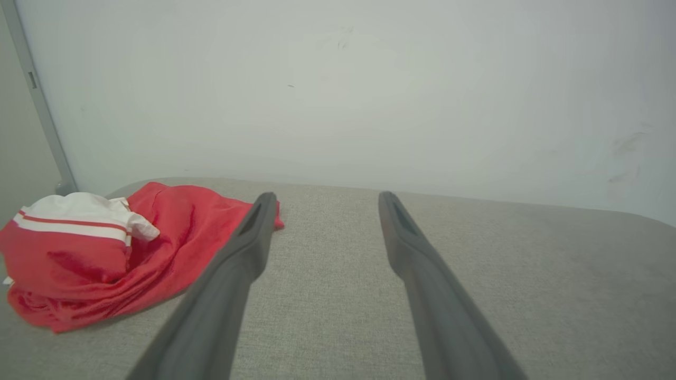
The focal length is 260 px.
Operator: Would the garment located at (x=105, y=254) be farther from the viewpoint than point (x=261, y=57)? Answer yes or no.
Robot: no
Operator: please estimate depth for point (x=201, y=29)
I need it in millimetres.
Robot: Roughly 528 millimetres.
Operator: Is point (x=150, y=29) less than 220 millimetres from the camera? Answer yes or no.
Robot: no
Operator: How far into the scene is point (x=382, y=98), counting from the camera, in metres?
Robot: About 0.580 metres.
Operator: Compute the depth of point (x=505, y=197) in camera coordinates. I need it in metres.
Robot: Roughly 0.676 metres.
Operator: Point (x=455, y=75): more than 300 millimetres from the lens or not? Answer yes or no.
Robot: yes
